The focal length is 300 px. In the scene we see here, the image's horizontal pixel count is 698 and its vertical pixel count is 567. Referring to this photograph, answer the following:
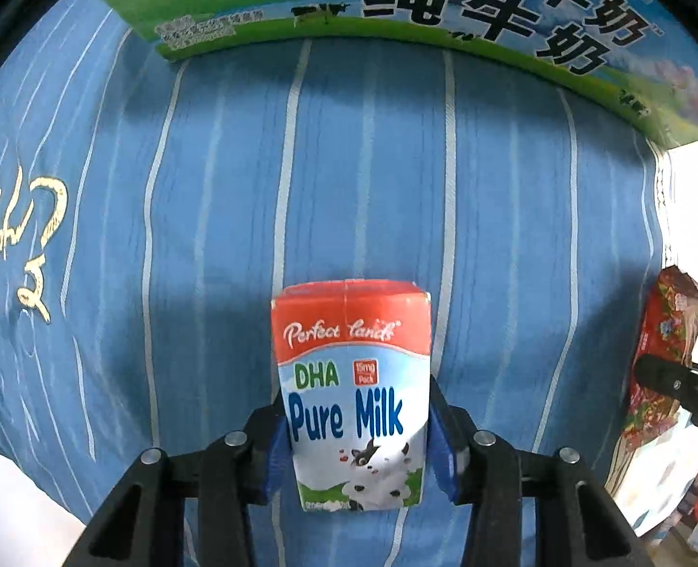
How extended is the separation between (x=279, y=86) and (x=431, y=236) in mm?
96

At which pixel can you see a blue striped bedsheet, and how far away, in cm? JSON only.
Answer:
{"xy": [355, 192], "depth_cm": 11.2}

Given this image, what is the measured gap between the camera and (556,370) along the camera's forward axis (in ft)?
0.376

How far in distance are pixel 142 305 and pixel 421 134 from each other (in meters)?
0.146

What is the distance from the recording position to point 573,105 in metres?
0.107

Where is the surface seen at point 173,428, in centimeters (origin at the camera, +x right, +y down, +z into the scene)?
(-8.9, 7.1, 11.7)

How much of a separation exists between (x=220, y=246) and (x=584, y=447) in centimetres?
22.7

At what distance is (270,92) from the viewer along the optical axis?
11.1 cm

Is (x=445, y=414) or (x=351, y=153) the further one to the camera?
(x=351, y=153)

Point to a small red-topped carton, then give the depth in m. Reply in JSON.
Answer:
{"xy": [352, 389], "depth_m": 0.084}

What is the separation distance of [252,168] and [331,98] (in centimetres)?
4.6

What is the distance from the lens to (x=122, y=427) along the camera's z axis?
117 mm

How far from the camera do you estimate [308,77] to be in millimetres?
111

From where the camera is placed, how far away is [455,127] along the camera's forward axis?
0.111 meters

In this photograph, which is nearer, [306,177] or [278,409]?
[278,409]

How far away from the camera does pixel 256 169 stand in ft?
0.369

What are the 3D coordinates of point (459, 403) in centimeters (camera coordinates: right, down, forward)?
(4.8, 5.2, 11.6)

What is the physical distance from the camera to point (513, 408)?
0.379 feet

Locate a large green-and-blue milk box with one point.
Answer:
(452, 18)
